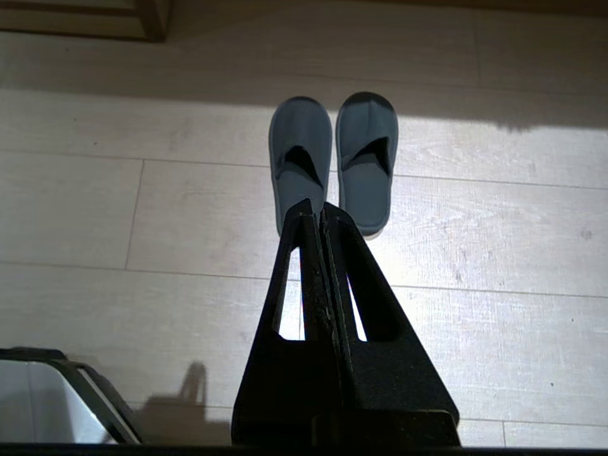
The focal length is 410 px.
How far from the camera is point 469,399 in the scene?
0.63 metres

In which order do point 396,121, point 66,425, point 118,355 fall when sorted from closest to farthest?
point 66,425 < point 118,355 < point 396,121

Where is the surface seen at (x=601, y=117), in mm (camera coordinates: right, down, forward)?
(565, -210, 795)

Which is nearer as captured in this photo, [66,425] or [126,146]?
[66,425]

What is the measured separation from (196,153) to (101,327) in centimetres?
32.4

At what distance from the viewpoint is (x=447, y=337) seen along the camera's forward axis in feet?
2.15

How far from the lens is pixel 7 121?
697 mm

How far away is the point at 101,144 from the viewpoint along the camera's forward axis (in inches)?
27.56

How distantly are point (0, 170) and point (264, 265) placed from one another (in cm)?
48.3

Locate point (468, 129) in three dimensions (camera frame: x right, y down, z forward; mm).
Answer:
(302, -182, 766)

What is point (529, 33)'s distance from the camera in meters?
0.84

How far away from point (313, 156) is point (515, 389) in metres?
0.48

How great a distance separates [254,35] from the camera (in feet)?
2.59

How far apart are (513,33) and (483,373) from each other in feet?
2.19

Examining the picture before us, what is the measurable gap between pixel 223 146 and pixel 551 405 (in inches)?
26.48

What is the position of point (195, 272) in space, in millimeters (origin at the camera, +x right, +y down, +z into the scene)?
(-176, 71, 650)

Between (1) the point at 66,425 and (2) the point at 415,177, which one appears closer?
(1) the point at 66,425

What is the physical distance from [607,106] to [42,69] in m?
1.07

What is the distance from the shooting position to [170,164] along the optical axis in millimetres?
701

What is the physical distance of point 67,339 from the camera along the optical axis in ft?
1.97

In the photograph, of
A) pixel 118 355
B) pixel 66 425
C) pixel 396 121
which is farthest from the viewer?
pixel 396 121

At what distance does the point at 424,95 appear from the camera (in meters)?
0.78

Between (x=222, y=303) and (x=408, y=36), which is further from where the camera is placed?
(x=408, y=36)
